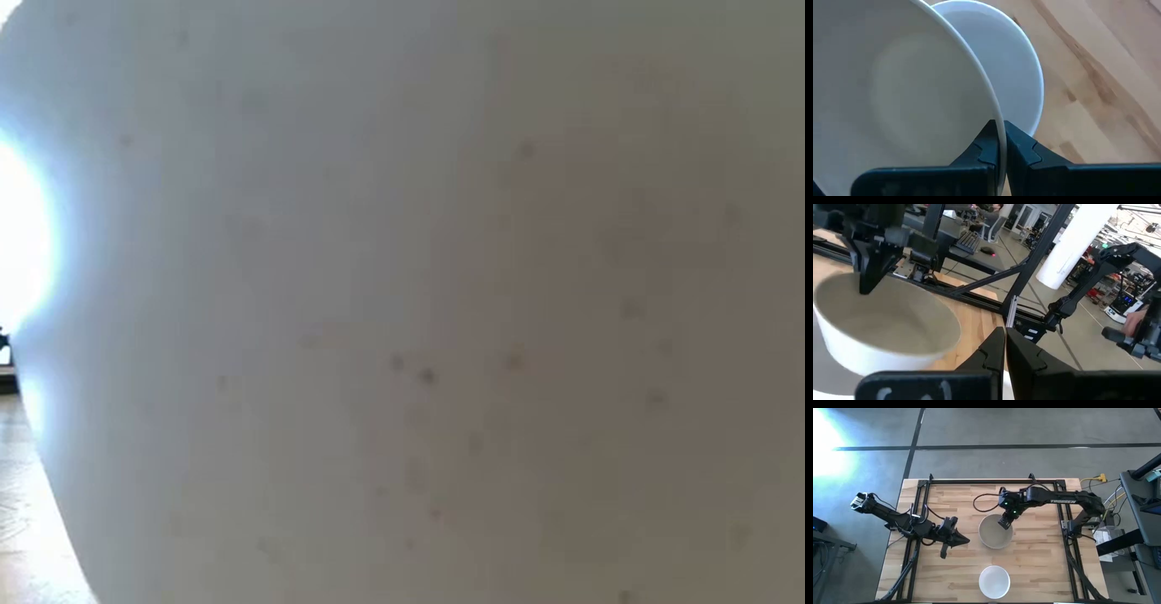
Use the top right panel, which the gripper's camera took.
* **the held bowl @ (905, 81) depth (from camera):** 143 millimetres
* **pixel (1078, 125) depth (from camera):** 265 millimetres
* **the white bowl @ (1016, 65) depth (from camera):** 178 millimetres
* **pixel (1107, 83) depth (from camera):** 251 millimetres
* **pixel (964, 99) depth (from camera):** 129 millimetres
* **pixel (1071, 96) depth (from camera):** 266 millimetres
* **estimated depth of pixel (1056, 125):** 274 millimetres
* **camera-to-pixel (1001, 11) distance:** 291 millimetres
